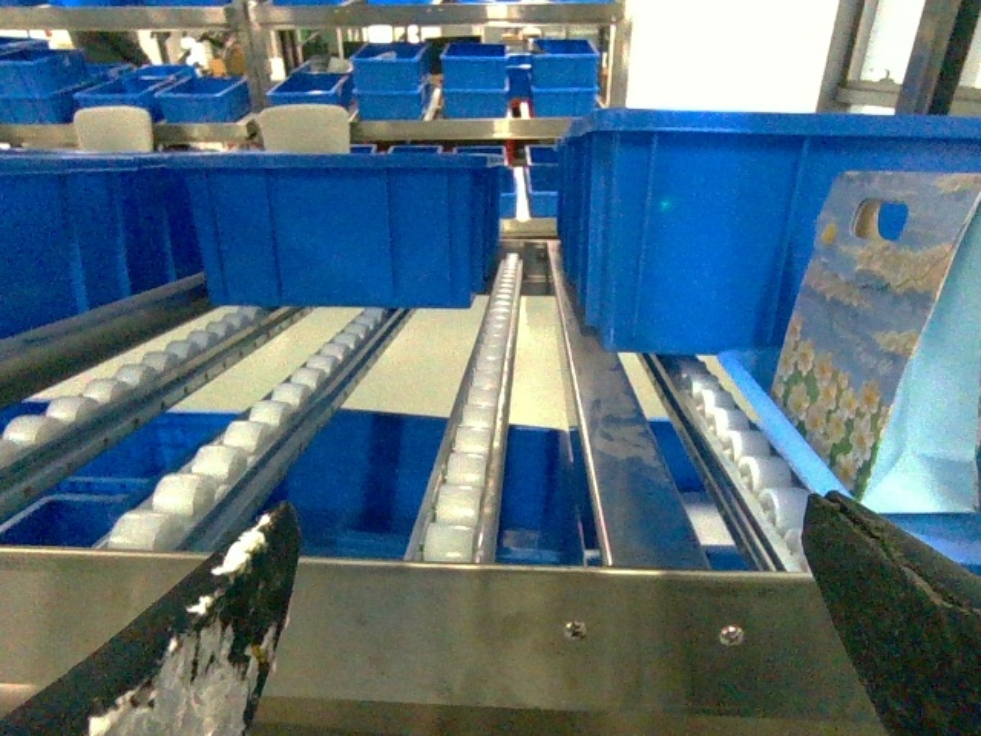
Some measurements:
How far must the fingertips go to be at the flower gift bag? 24.7cm
